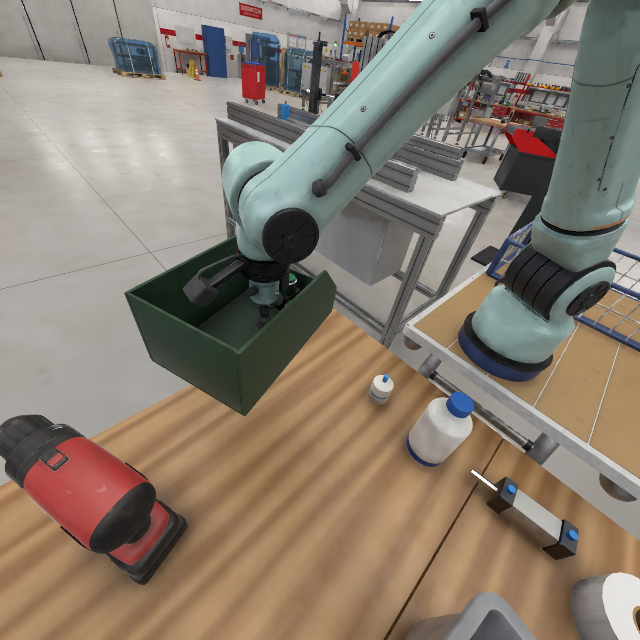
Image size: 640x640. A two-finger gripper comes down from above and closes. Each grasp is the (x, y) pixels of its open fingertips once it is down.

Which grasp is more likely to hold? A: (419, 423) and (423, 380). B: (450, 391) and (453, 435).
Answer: B

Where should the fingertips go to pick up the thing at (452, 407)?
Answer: [[430, 397], [474, 433]]

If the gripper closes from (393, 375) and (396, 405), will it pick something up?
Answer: No

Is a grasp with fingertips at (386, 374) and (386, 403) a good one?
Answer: Yes

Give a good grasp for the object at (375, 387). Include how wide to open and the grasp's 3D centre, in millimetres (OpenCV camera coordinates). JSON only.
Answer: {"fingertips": [[366, 379], [397, 396]], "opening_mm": 70, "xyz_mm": [126, 139, 596]}

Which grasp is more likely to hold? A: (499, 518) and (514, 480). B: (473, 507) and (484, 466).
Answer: A

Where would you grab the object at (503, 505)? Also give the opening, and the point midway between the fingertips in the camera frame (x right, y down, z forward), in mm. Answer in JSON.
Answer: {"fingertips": [[517, 535], [523, 489]], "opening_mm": 83, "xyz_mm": [332, 317, 480]}

